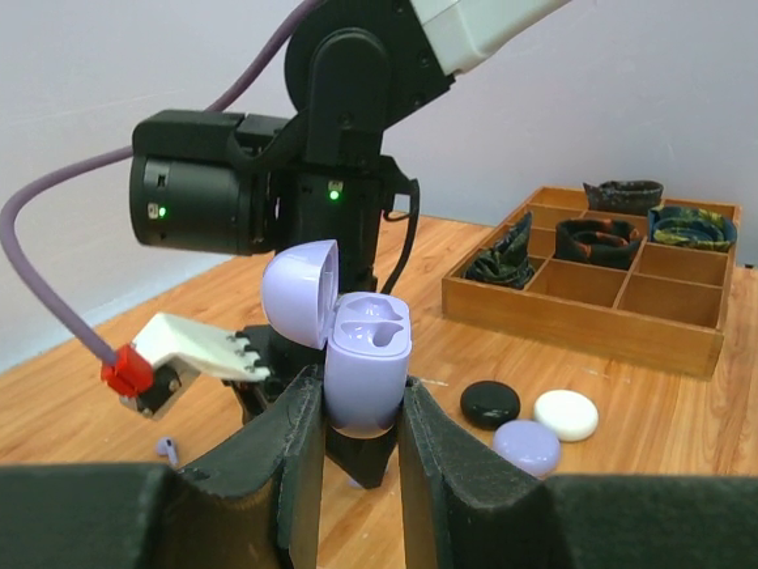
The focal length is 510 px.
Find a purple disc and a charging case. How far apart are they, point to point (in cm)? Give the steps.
Purple disc: at (527, 444), depth ≈ 37.2 cm
Charging case: at (361, 327), depth ≈ 12.8 cm
Gap in the image plane ≈ 14.9 cm
Depth gap = 37.2 - 12.8 = 24.4 cm
Straight-line distance = √(gap in the image plane² + depth gap²) = √(14.9² + 24.4²) = 28.6 cm
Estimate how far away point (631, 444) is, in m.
0.389
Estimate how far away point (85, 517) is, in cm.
3.2
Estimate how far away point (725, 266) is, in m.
0.524
